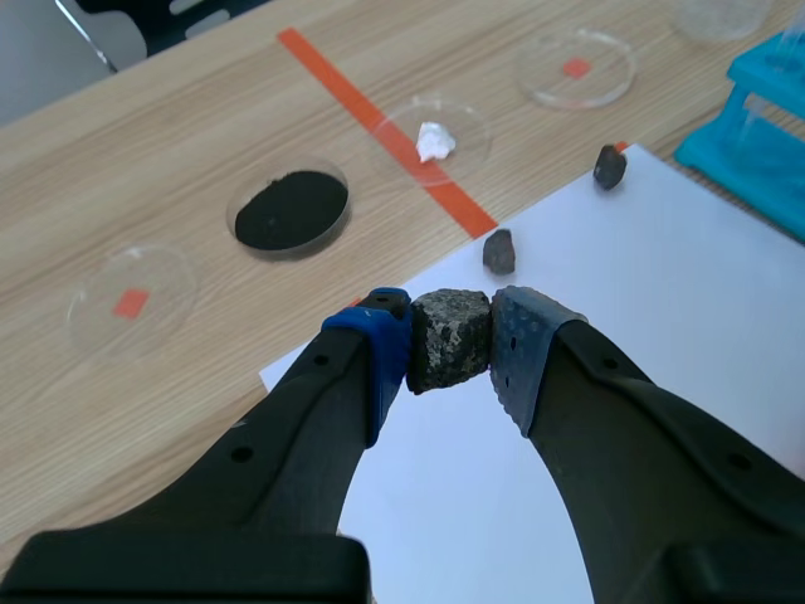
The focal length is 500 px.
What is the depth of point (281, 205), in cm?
36.0
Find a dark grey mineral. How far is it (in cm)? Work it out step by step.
Position in the image: (450, 342)
Endpoints: (449, 290), (449, 385)
Apparent size = 385 − 290 = 95 px
Actual size ≈ 2.8 cm
Distance from the camera = focal length × actual size ÷ apparent size = 500 × 2.8 ÷ 95 = 14.7 cm
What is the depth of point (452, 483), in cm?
24.7
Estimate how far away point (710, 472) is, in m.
0.071
